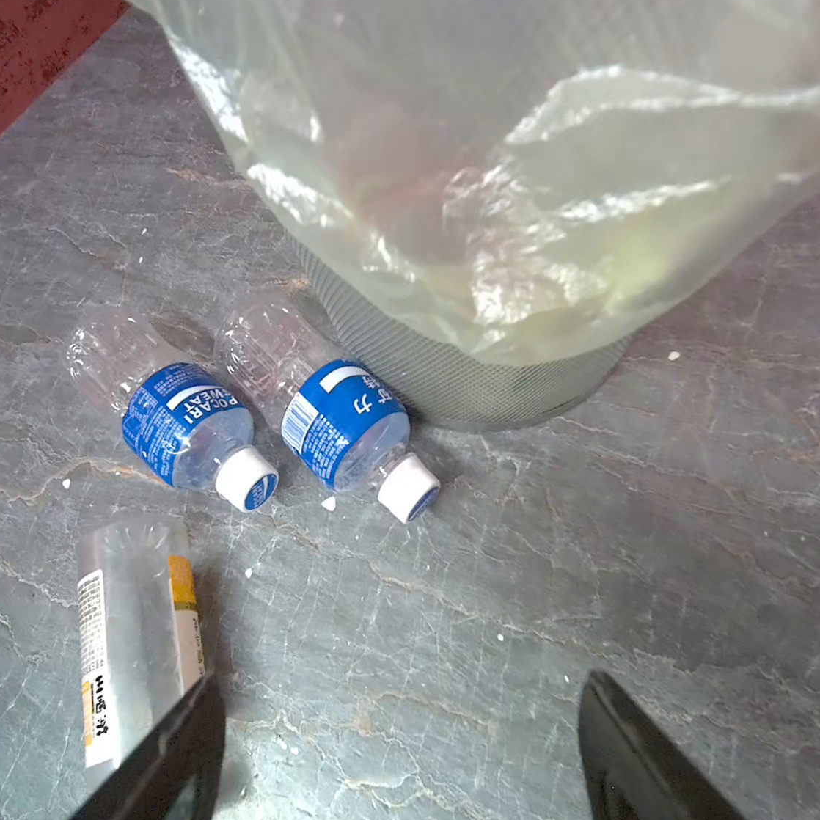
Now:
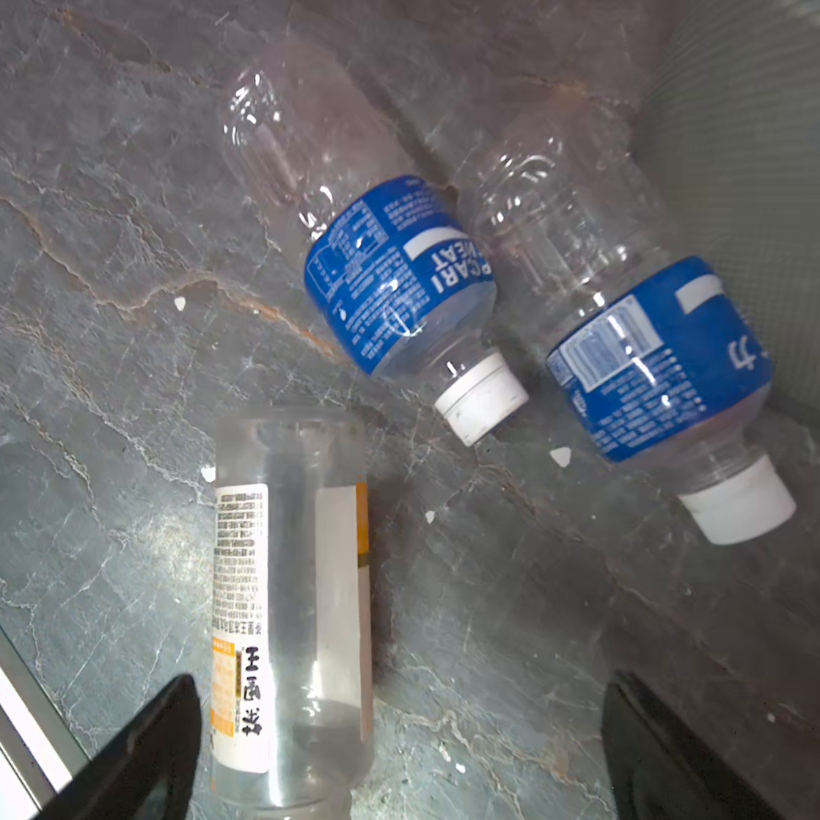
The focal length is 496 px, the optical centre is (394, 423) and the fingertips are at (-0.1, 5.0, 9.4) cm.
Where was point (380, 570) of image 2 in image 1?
[218, 622]
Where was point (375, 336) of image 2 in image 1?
[163, 460]
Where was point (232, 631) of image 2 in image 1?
[87, 672]
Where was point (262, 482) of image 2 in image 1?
[99, 568]
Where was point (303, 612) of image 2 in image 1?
[133, 643]
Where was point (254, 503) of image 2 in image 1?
[95, 583]
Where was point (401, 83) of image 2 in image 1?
[195, 306]
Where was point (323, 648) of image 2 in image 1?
[151, 664]
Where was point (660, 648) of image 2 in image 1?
[417, 613]
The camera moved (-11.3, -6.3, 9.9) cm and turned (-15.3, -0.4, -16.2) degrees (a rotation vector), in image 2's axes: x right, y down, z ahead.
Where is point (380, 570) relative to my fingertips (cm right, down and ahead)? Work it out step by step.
Match in image 1: (218, 622)
Lens distortion: small
With the camera's turn undone = (218, 622) rotated by (15.3, 0.4, 16.2) degrees = (203, 429)
Shift in x = 203 - 380 = -177 px
Pixels from centre = 203 - 394 = -191 px
Depth = (focal length × move right - pixels from centre × move ahead) / shift = (496 × (-11.3) - (-191) × 9.9) / (-177) = (-5604.8 - (-1890.9)) / (-177) = -3713.9 / (-177) = 21.0 cm
Right of the camera ≈ -0.6 cm
Down from the camera ≈ 5.9 cm
From the fingertips = (right, down, depth) - fingertips = (-0.6, 5.9, 21.0) - (-0.1, 5.0, 9.4) = (-0.5, 0.9, 11.6) cm
If I closed now, would that point be between the fingertips? no
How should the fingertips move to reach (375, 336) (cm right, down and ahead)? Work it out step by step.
Match in image 1: (163, 460)
Lens distortion: small
With the camera's turn undone = (163, 460) rotated by (15.3, 0.4, 16.2) degrees = (177, 260)
Shift in x = 177 - 375 = -198 px
Pixels from centre = 177 - 394 = -217 px
Depth = (focal length × move right - pixels from centre × move ahead) / shift = (496 × (-11.3) - (-217) × 9.9) / (-198) = (-5604.8 - (-2148.3)) / (-198) = -3456.5 / (-198) = 17.5 cm
Right of the camera ≈ -0.7 cm
Down from the camera ≈ -2.9 cm
From the fingertips = (right, down, depth) - fingertips = (-0.7, -2.9, 17.5) - (-0.1, 5.0, 9.4) = (-0.6, -7.9, 8.1) cm
If I closed now, would that point be between the fingertips? no
